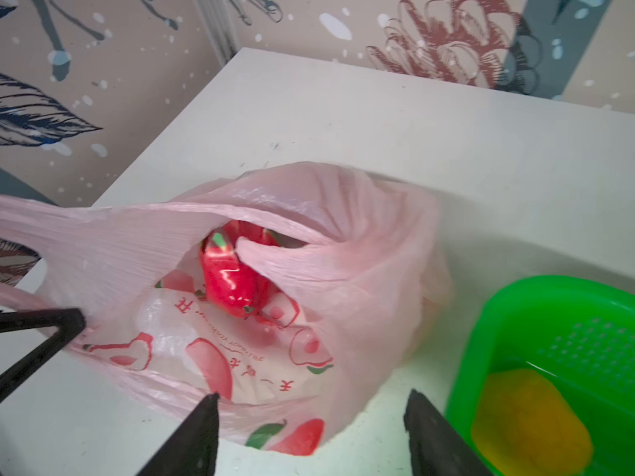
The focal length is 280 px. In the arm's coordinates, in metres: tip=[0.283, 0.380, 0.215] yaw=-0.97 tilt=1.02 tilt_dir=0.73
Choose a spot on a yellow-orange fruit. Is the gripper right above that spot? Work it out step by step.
Yellow-orange fruit: pixel (530, 429)
Spot straight below the gripper: (353, 418)
Offset right in the picture ≈ 0.122 m
Offset up in the picture ≈ -0.008 m
Picture right, in the arm's axes = (cos(yaw), sin(yaw)) = (cos(-0.97), sin(-0.97)) = (0.565, -0.825)
Picture up, in the arm's axes = (-sin(yaw), cos(yaw)) = (0.825, 0.565)
Move = offset right × picture right + offset up × picture up = 0.122 × (0.565, -0.825) + (-0.008) × (0.825, 0.565) = (0.062, -0.105) m
Target = tip + move = (0.283, 0.380) + (0.062, -0.105) = (0.345, 0.275) m
Length of the move = √(0.062² + (-0.105)²) = 0.122 m
Lined up (within 0.02 m)? 0.122 ≥ 0.02, so no
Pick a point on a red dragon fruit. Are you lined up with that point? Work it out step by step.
Red dragon fruit: pixel (229, 282)
Spot straight below the gripper: (353, 418)
Offset right in the picture ≈ -0.101 m
Offset up in the picture ≈ 0.102 m
Picture right, in the arm's axes = (cos(yaw), sin(yaw)) = (cos(-0.97), sin(-0.97)) = (0.565, -0.825)
Picture up, in the arm's axes = (-sin(yaw), cos(yaw)) = (0.825, 0.565)
Move = offset right × picture right + offset up × picture up = -0.101 × (0.565, -0.825) + 0.102 × (0.825, 0.565) = (0.027, 0.141) m
Target = tip + move = (0.283, 0.380) + (0.027, 0.141) = (0.310, 0.521) m
Length of the move = √(0.027² + 0.141²) = 0.144 m
Lined up (within 0.02 m)? 0.144 ≥ 0.02, so no
